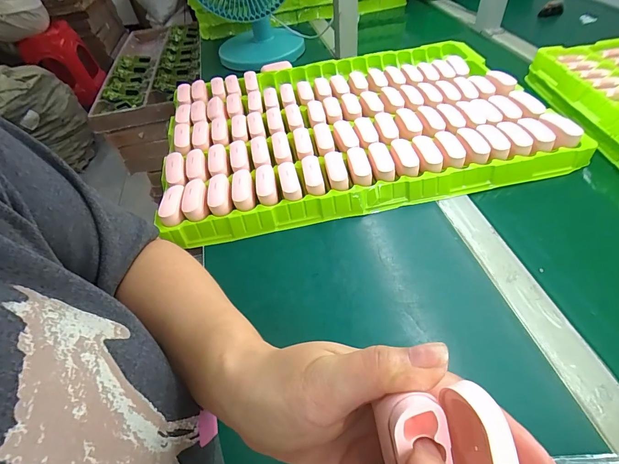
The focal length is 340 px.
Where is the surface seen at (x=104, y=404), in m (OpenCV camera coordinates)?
(-0.101, 0.085, 0.165)

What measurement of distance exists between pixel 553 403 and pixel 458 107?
40.0 centimetres

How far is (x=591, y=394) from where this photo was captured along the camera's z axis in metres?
0.272

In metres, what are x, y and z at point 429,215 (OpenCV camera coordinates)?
(0.148, -0.020, 0.416)

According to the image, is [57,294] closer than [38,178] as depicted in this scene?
Yes

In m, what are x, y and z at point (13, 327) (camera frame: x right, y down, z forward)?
(-0.130, 0.042, 0.148)

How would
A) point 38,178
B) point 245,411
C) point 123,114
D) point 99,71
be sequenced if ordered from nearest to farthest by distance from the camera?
point 245,411 → point 38,178 → point 123,114 → point 99,71

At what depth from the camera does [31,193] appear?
0.668 feet

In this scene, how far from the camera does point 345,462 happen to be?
17.5cm

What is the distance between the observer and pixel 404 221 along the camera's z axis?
415 millimetres

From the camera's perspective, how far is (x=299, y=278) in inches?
14.81

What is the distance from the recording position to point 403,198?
1.405 ft

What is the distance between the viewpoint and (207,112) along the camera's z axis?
0.568m

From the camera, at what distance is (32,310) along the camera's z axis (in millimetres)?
160

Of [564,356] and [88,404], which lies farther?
[564,356]

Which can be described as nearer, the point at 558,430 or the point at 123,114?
the point at 558,430

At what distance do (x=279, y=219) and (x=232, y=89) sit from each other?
0.324m

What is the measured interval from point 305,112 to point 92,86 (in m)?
2.076

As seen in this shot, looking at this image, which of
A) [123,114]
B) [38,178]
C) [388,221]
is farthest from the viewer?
[123,114]

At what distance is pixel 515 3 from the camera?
0.757 meters

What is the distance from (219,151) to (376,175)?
0.225m

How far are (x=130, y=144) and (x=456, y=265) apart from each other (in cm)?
94.0

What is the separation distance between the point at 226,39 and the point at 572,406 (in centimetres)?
95.9
